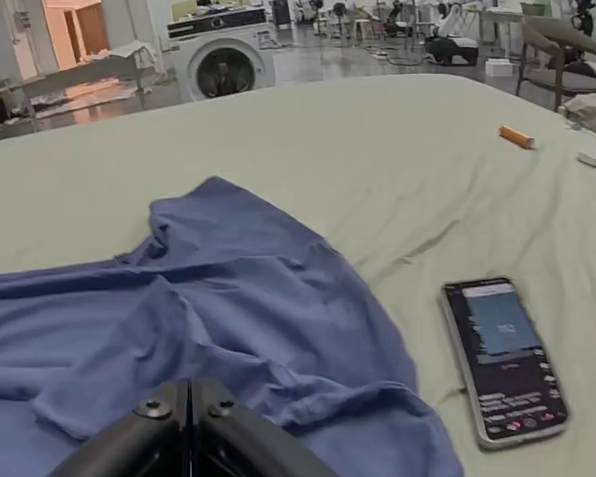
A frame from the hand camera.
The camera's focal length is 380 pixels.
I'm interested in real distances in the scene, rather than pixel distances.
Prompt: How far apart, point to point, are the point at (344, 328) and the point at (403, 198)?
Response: 240 mm

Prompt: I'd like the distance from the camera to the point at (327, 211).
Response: 458 mm

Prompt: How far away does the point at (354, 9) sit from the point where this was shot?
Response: 7240 mm

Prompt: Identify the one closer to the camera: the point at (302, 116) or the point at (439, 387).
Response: The point at (439, 387)

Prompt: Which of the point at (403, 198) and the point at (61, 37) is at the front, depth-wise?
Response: The point at (403, 198)

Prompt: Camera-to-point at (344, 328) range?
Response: 286 mm

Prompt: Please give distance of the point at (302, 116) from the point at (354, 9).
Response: 7979 mm

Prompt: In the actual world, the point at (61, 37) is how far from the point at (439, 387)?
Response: 7955 mm

